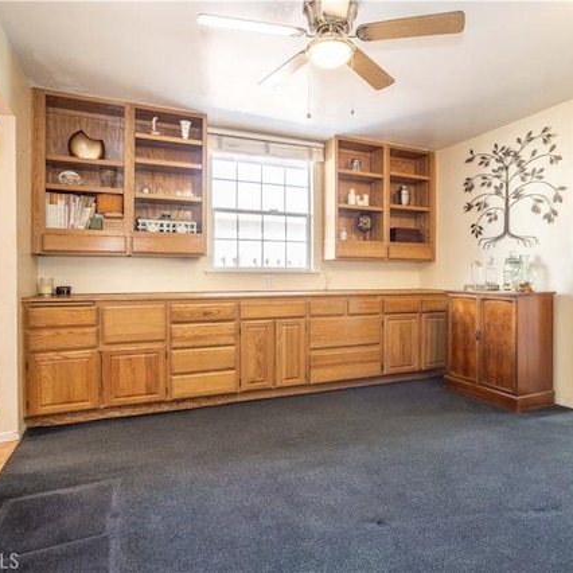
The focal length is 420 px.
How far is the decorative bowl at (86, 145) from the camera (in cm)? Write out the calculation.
Edge pixels: (68, 145), (104, 145)
Real size ≈ 30.6 cm
Size in pixels = 104 - 68 = 36 px
Distance = focal length × real size / size in pixels = 420 × 30.6 / 36 = 357.0 cm
